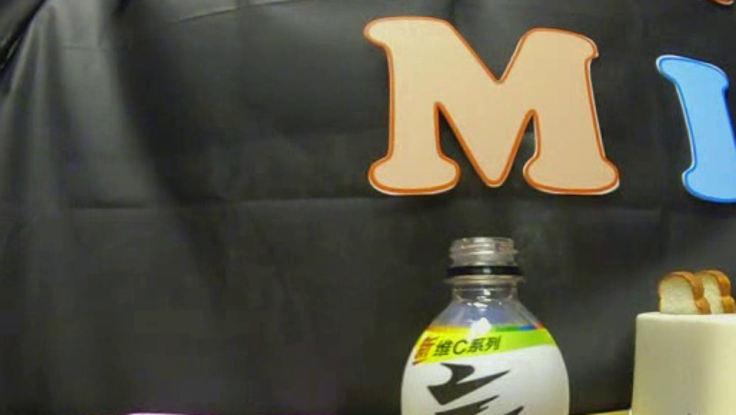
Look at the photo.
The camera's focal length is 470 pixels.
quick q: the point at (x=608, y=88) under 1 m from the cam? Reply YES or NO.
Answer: YES
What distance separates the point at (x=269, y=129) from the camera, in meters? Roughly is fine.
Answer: 0.76 m
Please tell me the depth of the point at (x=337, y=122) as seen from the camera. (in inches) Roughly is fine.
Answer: 29 in
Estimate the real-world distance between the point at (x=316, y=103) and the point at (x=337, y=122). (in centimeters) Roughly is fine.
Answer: 6 cm
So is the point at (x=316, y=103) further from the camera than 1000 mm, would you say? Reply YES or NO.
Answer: NO
